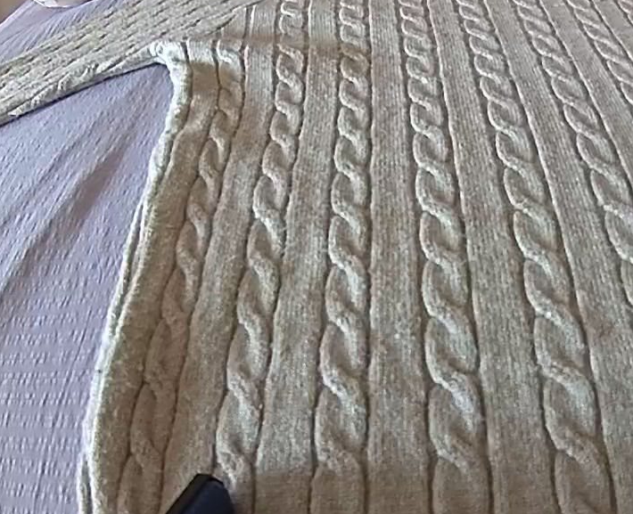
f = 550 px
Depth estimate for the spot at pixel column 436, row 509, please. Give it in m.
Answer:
Roughly 0.098m.
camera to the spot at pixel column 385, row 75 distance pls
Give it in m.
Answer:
Roughly 0.201m.
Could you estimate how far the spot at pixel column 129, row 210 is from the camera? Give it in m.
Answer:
Roughly 0.191m.
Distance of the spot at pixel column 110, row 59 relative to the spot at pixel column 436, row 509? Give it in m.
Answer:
Roughly 0.260m.
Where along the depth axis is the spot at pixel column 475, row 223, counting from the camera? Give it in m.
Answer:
Roughly 0.144m.
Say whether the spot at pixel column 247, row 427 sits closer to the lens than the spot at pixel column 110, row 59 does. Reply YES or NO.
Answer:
YES.
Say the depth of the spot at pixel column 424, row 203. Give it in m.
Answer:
Roughly 0.153m.
